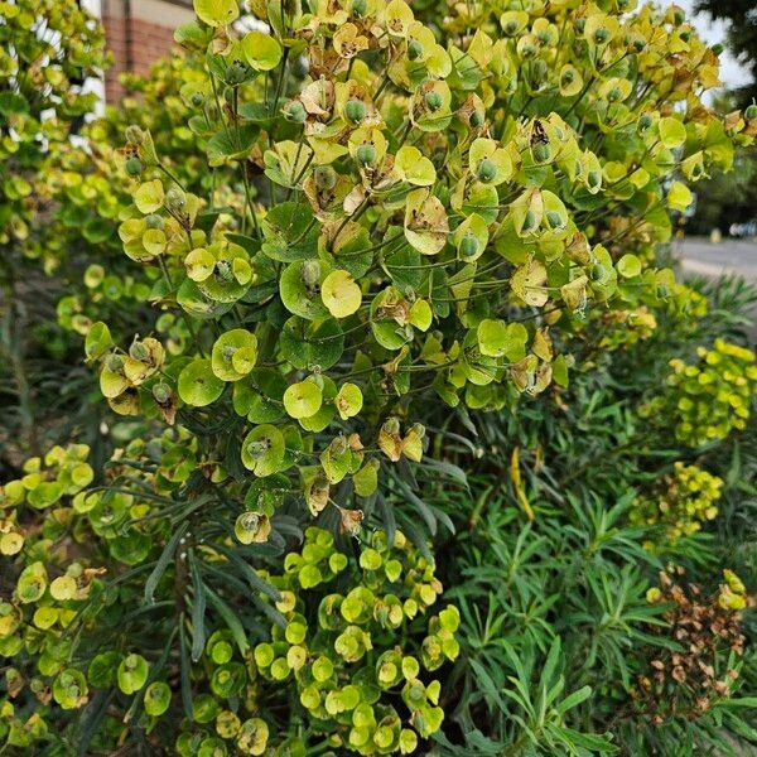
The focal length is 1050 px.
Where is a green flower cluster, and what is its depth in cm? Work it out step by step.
Pixel: (360, 641)
Opposite edges: (327, 533), (387, 752)
Size in pixels = √((387 − 327)² + (752 − 533)²) = 227 px
Real size ≈ 20.0 cm
Distance from the camera = focal length × real size / size in pixels = 1050 × 20.0 / 227 = 92.5 cm
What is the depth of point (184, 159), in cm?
131.5
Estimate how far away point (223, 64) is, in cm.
82.0
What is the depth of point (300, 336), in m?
0.814
